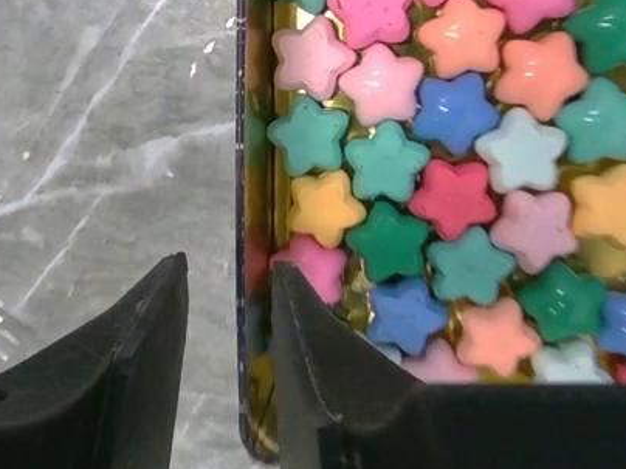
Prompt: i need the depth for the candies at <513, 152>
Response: ~19.0 centimeters

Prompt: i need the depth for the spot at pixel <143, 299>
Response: ~11.4 centimeters

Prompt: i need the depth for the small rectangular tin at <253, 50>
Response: ~17.4 centimeters

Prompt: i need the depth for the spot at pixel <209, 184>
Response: ~22.0 centimeters

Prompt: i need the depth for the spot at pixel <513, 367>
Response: ~20.7 centimeters

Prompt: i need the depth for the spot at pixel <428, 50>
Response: ~19.2 centimeters

